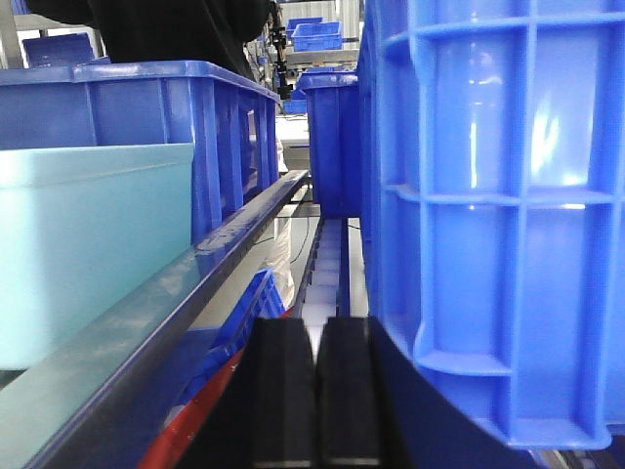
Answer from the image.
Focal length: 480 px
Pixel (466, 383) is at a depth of 7.5 in.
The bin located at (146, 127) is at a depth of 17.0 in.
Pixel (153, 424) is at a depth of 9.9 in.
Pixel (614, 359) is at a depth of 7.3 in.
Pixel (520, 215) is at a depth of 6.7 in.
